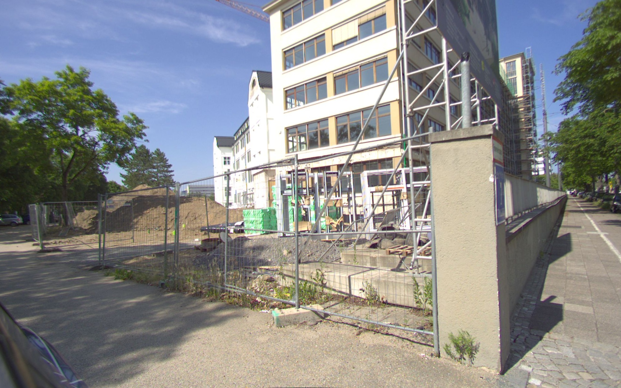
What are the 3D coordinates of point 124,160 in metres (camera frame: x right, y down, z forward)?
(-12.81, -2.20, 22.83)

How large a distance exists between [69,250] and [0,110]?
14850mm

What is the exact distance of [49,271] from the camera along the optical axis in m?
8.93

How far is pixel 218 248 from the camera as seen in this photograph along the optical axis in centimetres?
988

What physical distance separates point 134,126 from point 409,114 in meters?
26.1

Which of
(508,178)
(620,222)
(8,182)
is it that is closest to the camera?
(508,178)

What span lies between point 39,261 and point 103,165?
12.4 m

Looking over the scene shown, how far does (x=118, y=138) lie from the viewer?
22440mm

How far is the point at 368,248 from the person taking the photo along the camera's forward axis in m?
9.53

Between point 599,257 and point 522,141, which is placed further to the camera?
point 522,141

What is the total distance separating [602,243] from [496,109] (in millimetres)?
5301

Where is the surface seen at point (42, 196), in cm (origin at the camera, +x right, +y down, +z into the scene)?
(-4599, 65, 5639)

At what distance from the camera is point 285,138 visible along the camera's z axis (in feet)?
104

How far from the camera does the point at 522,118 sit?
6246cm

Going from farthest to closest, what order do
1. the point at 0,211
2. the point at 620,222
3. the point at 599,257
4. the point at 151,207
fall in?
the point at 0,211 → the point at 151,207 → the point at 620,222 → the point at 599,257

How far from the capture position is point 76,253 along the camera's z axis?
13.2 metres

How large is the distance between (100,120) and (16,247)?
9.80 m

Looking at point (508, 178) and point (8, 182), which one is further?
point (8, 182)

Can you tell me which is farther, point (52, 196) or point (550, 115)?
point (52, 196)

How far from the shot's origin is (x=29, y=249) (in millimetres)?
14673

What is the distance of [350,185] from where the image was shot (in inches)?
457

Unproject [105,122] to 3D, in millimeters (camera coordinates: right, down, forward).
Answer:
(-13861, -4723, 22351)

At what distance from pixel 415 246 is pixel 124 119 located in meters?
25.2
